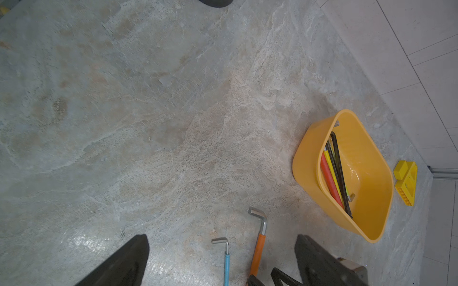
TCP approach offset of the yellow storage box near column 304, row 160 = 7.1 inches.
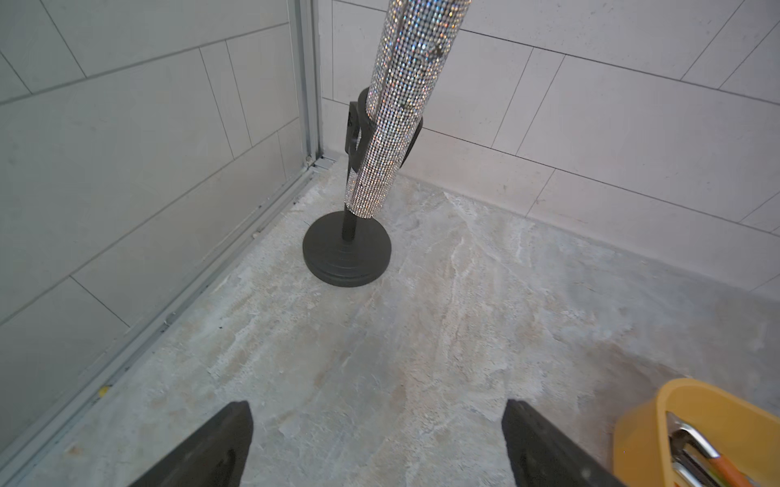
TCP approach offset of the box near column 642, row 425 = 2.8 inches.
